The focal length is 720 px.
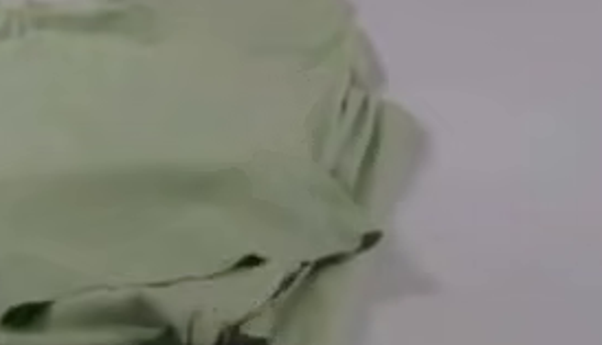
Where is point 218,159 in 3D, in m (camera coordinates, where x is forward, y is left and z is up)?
(0.346, 0.040, 0.006)

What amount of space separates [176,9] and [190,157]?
20.2 cm

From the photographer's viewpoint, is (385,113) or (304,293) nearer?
(304,293)

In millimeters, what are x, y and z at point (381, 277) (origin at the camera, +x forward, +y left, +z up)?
(307, -32, -44)

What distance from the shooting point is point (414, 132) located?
0.394 m

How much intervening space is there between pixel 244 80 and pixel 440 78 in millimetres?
115

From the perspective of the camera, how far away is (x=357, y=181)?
1.157 ft

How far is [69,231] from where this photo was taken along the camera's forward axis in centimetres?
30.7

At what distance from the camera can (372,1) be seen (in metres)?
0.539

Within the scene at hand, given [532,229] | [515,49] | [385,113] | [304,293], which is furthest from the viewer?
[515,49]

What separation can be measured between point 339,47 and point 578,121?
0.469ft

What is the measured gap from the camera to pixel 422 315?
290 mm

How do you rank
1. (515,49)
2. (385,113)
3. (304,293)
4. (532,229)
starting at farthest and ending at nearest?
(515,49), (385,113), (532,229), (304,293)

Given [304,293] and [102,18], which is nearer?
[304,293]

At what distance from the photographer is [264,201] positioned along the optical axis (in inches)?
12.53

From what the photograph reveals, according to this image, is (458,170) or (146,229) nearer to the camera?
(146,229)

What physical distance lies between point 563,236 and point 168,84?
0.227m

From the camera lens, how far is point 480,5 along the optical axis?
52.7 centimetres

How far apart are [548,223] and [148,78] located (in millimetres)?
234

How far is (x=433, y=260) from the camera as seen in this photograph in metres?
0.316

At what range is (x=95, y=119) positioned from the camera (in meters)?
0.393

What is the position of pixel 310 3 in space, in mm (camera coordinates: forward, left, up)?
(522, -5, 120)

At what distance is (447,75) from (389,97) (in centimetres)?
4.2
